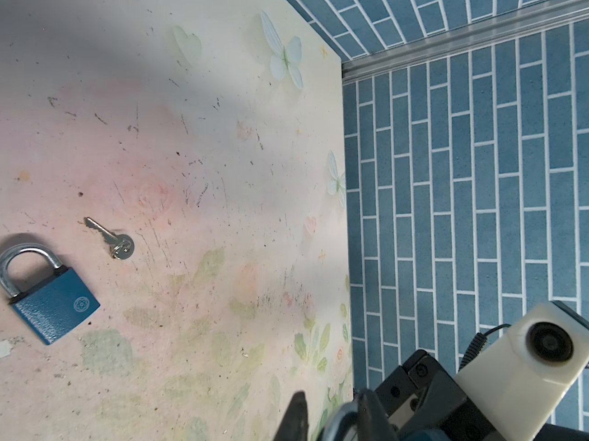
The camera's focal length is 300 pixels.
Out of the small silver key at [111, 237] and pixel [404, 24], closest to the camera is the small silver key at [111, 237].
The distance from the small silver key at [111, 237] to pixel [24, 392] is 11 centimetres.
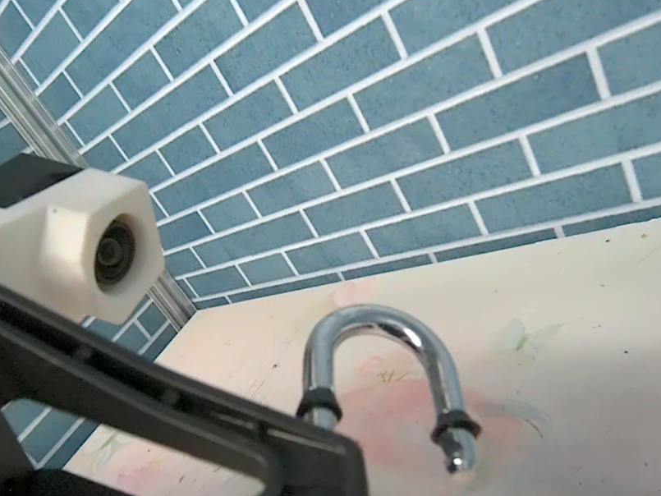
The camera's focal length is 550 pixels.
Out of pixel [525, 258] and pixel [108, 400], closest to the camera is pixel [108, 400].
The distance from pixel [278, 150] to pixel [531, 299] is 29 centimetres.
